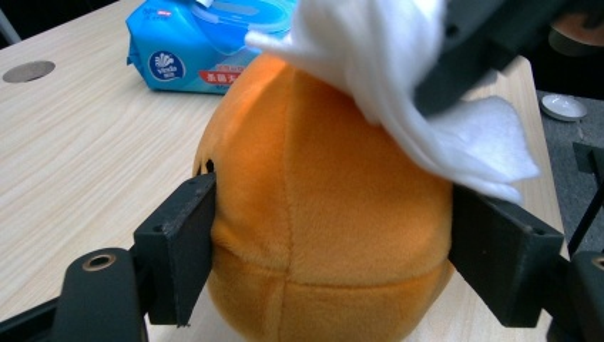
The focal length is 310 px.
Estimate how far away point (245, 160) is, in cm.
7.7
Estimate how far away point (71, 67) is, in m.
0.346
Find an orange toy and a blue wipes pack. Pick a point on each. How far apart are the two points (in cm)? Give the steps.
Orange toy: at (332, 270), depth ≈ 7.2 cm
Blue wipes pack: at (190, 54), depth ≈ 27.0 cm
Difference across the image ≈ 16.3 cm
Depth difference = 27.0 - 7.2 = 19.8 cm
Straight-line distance = sqrt(difference across the image^2 + depth difference^2) = sqrt(16.3^2 + 19.8^2) = 25.6 cm
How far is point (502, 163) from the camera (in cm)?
7.6
